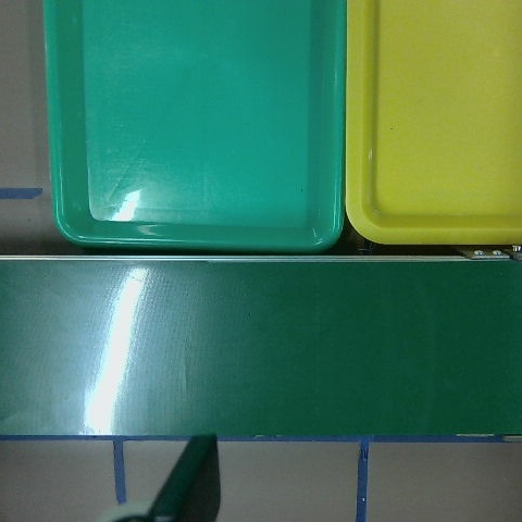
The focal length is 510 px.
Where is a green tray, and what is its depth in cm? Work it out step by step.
Position in the image: (197, 111)
Endpoints: (50, 125), (343, 125)
Apparent size = 343 - 50 = 293 px
Real size ~ 24.8 cm
Distance from the camera = focal length * real size / apparent size = 510 * 24.8 / 293 = 43.2 cm
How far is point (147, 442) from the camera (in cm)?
50.4
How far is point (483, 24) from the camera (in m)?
0.438
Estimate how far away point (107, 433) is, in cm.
42.5
